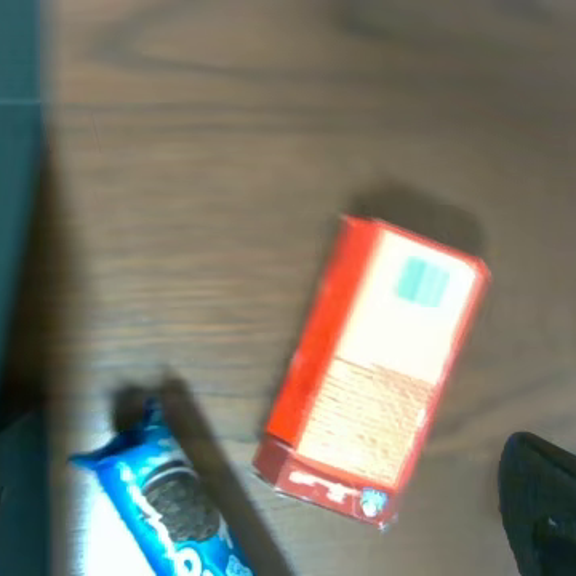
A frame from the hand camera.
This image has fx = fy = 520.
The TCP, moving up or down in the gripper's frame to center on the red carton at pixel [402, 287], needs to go 3 cm down.
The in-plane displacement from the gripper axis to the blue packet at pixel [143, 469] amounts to 5 cm left and 12 cm down.
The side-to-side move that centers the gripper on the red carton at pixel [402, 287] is 8 cm right.
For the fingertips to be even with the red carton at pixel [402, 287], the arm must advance 16 cm.
